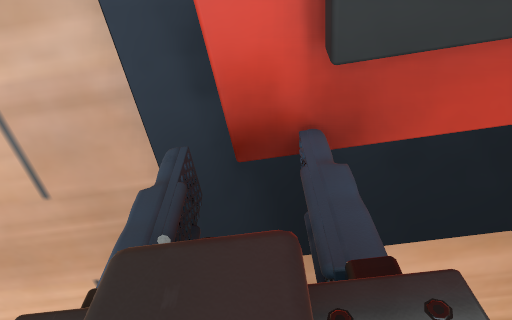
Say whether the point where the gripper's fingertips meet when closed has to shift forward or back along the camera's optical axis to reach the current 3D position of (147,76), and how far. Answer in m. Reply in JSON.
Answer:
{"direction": "forward", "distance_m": 0.112}

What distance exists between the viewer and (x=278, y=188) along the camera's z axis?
13.02 inches

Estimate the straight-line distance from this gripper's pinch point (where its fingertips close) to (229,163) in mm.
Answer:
158

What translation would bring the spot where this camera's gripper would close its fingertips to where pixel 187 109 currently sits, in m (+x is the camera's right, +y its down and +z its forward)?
(-0.053, -0.044, 0.128)

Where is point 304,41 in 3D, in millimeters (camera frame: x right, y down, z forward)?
(17, -41, 120)

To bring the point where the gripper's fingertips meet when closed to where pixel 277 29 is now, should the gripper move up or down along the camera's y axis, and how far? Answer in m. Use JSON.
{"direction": "up", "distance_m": 0.046}

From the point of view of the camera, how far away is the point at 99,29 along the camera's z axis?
280mm

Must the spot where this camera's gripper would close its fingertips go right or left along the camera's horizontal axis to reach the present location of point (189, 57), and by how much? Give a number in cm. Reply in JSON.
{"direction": "left", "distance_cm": 4.7}

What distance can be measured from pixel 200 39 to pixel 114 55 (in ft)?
0.279

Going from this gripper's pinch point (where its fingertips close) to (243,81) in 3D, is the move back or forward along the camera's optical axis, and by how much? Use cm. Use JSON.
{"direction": "back", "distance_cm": 2.8}

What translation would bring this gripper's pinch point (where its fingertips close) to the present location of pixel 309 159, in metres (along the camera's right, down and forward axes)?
(0.024, -0.002, -0.029)

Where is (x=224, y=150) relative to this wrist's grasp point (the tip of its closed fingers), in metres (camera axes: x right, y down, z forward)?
(-0.024, -0.010, 0.149)

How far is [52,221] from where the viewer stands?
387 millimetres

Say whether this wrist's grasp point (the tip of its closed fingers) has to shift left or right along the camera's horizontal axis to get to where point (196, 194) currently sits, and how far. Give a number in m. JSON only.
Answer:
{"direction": "left", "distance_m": 0.023}

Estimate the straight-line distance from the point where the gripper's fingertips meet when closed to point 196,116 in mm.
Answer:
144

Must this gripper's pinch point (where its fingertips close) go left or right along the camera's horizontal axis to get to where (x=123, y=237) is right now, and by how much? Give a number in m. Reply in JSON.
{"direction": "left", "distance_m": 0.037}

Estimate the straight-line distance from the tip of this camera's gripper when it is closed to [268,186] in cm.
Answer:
17.3

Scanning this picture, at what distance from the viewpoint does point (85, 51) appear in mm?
289

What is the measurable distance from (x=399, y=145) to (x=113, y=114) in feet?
0.855

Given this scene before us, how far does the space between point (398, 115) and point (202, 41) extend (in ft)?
0.539
